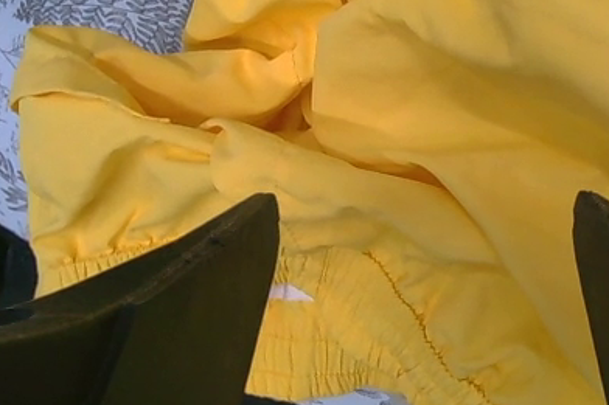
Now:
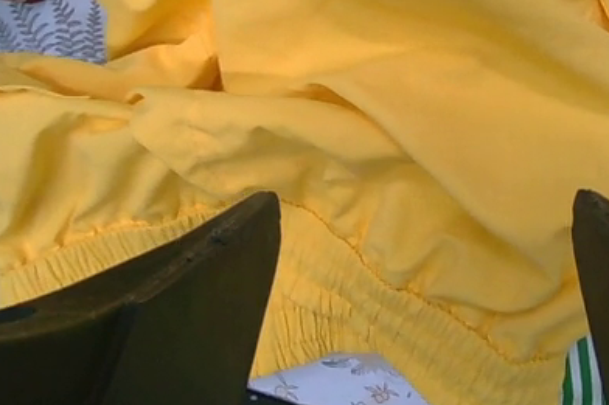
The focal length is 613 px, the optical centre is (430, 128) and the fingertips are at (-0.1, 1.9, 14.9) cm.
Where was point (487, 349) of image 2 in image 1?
out of view
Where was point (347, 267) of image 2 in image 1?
[406, 334]
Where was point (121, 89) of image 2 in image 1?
[200, 105]
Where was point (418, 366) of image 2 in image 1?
out of view
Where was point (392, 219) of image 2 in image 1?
[467, 310]
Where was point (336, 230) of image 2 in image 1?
[402, 293]
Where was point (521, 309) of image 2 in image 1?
out of view
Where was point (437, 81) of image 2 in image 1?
[552, 192]
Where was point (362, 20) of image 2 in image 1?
[481, 98]
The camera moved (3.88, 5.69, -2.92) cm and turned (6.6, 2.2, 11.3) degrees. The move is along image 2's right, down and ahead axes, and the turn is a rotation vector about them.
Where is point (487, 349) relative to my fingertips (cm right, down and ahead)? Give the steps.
In image 1: out of view, so can't triangulate
Depth by eye ≈ 25.4 cm
Right of the camera ≈ 2.3 cm
Down from the camera ≈ 9.3 cm
From the fingertips = (right, down, depth) - fingertips = (2.3, 9.3, 25.4) - (-0.1, 1.9, 14.9) = (2.4, 7.4, 10.5) cm
Between the fingers? no
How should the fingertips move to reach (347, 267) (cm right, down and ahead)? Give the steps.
In image 1: (406, 334)
Lens distortion: small
Corrected for the turn = (406, 334) rotated by (-6.6, -2.2, -11.3) degrees = (431, 419)
Parallax in y = 419 - 267 = 152 px
Pixels from centre = 419 - 128 = 291 px
Depth = (focal length · move down - pixels from centre · move ahead) / parallax = (613 · 5.69 - 291 · (-2.92)) / 152 = (3487.97 - (-849.72)) / 152 = 4337.69 / 152 = 28.5 cm
Right of the camera = (x - centre x) · depth / focal length = (347 - 430) · 28.5 / 613 = -3.9 cm
Down from the camera = (y - centre y) · depth / focal length = (267 - 128) · 28.5 / 613 = 6.5 cm
From the fingertips = (right, down, depth) - fingertips = (-3.9, 6.5, 28.5) - (-0.1, 1.9, 14.9) = (-3.8, 4.6, 13.6) cm
Between the fingers? no
